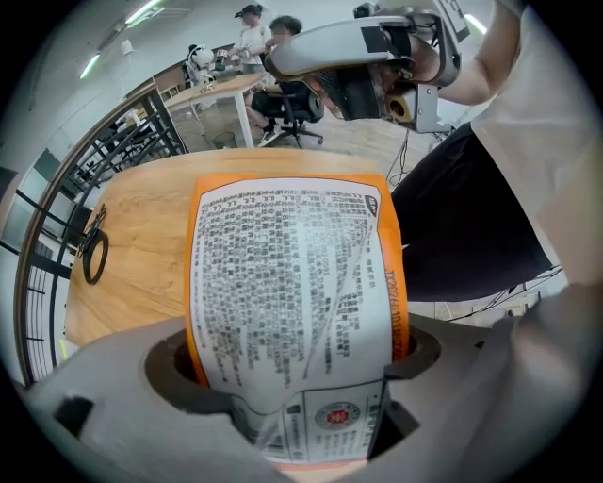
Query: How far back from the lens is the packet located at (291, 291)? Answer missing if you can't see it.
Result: The depth is 0.061 metres.
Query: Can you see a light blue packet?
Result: Nope.
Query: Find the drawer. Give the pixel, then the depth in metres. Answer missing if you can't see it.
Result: missing
